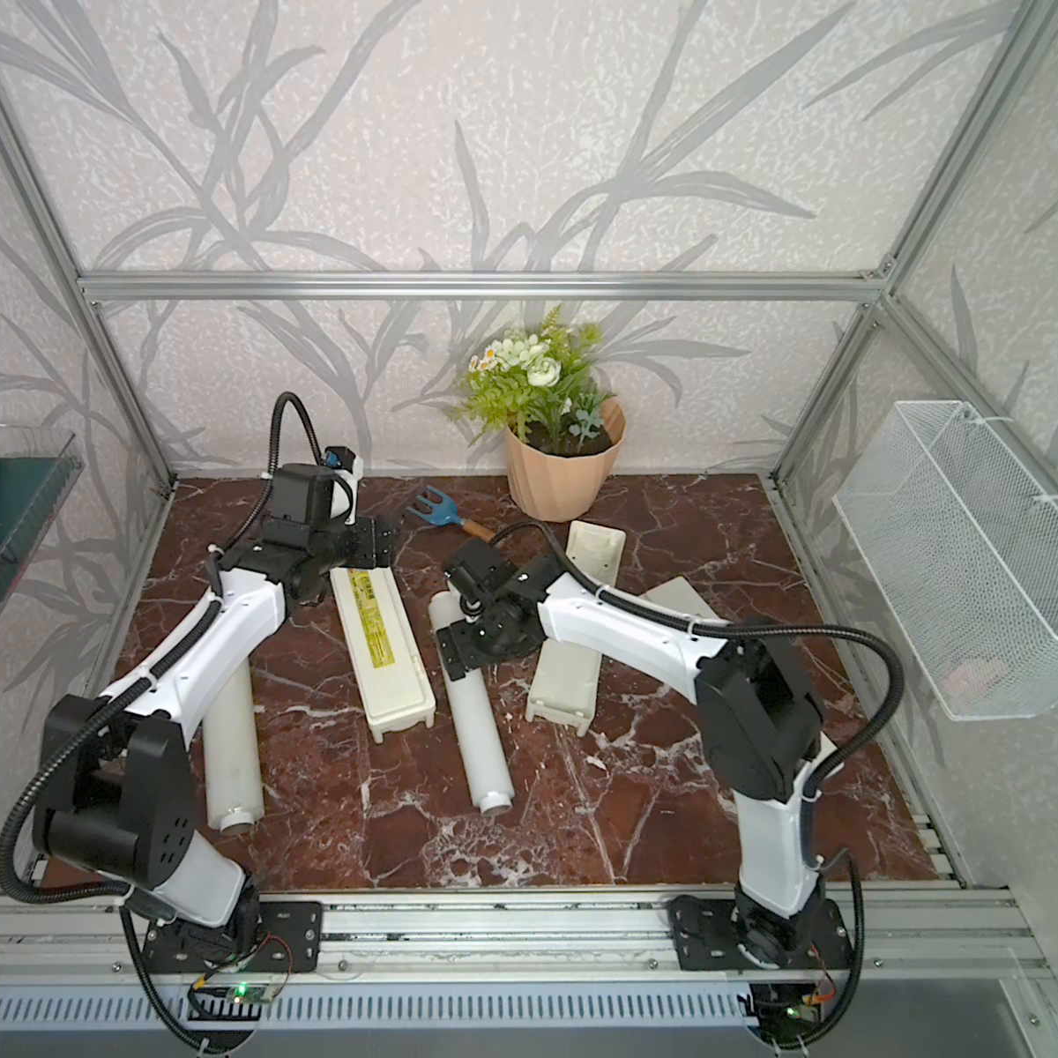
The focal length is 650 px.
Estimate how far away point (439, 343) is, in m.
1.062
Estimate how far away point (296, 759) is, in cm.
88.6
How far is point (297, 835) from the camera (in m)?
0.826
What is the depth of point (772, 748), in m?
0.511
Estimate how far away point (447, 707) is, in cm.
91.2
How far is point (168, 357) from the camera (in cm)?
107.5
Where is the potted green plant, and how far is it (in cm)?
(540, 387), 93.3 cm
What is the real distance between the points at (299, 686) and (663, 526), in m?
0.677
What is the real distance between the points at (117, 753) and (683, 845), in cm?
68.0
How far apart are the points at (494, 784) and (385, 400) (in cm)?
66.4
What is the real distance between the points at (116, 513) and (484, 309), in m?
0.710
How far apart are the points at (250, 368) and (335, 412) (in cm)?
16.0
